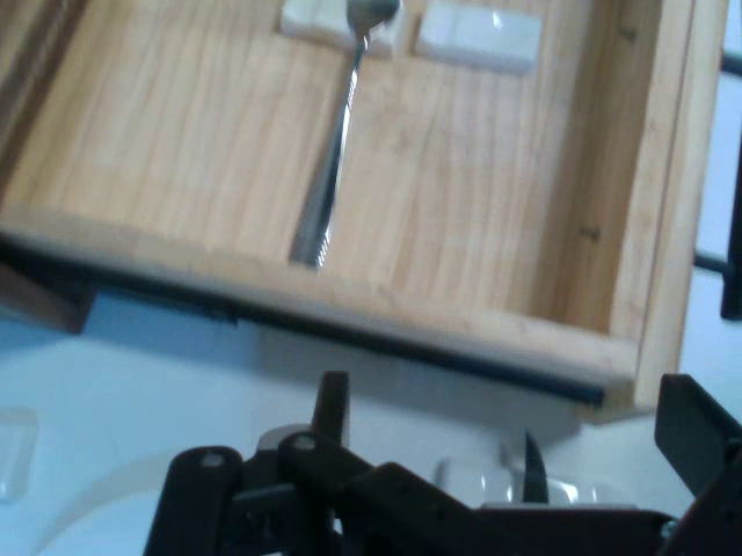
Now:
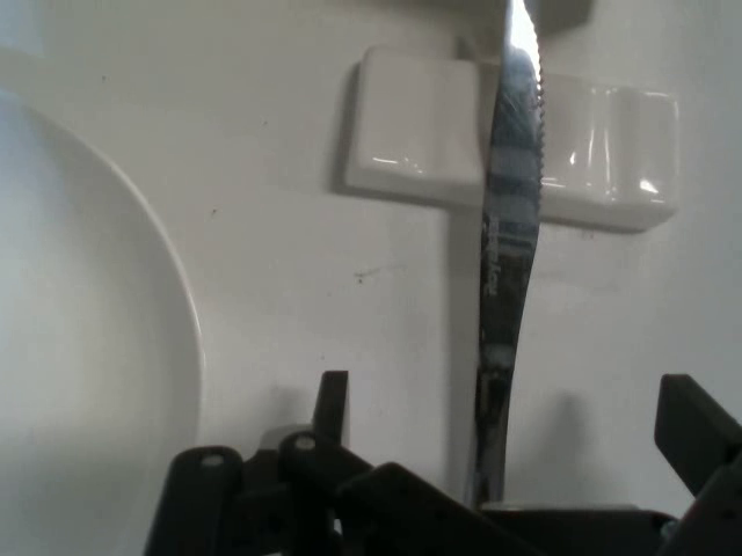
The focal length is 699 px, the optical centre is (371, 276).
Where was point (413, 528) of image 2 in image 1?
on the gripper
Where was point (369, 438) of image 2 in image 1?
out of view
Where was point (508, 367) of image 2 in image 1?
out of view
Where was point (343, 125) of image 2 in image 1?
hidden
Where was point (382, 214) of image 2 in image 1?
out of view
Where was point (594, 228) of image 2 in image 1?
out of view
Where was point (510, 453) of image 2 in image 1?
out of view
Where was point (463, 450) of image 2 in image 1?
out of view
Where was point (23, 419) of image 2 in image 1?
out of view
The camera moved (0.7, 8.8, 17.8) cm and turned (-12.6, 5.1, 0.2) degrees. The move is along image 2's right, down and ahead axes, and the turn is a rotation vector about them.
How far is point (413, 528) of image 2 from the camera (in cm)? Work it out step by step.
Match in image 1: it moves with the camera, so can't triangulate
Estimated depth ≈ 9.9 cm
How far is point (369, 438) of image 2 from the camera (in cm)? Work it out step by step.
Match in image 1: out of view, so can't triangulate
Estimated depth ≈ 21.5 cm
